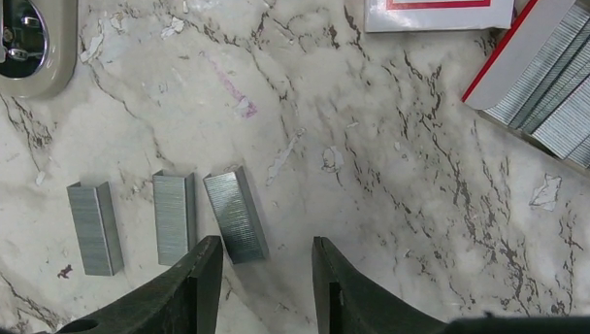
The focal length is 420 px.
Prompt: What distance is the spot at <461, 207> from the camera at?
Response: About 5.5in

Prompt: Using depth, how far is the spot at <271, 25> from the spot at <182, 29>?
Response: About 1.2in

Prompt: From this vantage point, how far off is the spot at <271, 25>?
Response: About 5.3in

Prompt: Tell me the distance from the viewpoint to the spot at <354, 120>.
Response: About 5.4in

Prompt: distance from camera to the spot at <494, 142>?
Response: About 5.3in

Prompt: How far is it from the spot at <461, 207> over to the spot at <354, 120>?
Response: About 1.8in

